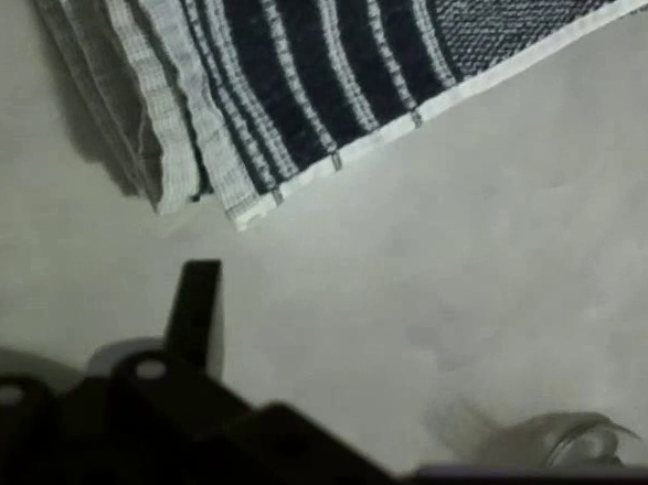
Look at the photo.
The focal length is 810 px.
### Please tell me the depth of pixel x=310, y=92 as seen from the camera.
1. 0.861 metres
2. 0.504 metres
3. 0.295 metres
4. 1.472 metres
3. 0.295 metres

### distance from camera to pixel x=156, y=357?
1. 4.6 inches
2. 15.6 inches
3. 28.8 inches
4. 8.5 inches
1. 4.6 inches

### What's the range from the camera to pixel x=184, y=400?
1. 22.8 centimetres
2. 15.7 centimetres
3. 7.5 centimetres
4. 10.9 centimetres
4. 10.9 centimetres

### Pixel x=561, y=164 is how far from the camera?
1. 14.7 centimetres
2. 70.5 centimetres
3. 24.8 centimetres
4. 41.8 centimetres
4. 41.8 centimetres

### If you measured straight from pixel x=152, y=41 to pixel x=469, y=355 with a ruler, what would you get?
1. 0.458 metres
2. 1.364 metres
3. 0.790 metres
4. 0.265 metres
4. 0.265 metres

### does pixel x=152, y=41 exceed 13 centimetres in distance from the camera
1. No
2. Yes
2. Yes

